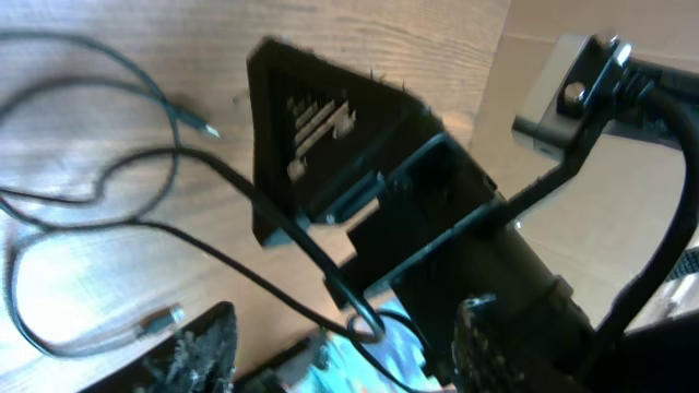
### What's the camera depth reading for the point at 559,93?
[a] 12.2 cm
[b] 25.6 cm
[a]

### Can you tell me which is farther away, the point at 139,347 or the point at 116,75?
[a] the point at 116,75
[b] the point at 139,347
[b]

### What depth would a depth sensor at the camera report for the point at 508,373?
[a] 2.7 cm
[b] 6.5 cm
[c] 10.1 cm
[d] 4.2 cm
[b]

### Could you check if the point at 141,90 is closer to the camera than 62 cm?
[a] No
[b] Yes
[b]

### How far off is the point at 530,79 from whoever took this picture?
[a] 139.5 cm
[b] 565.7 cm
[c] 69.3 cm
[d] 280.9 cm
[c]

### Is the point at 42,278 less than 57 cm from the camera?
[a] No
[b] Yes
[b]

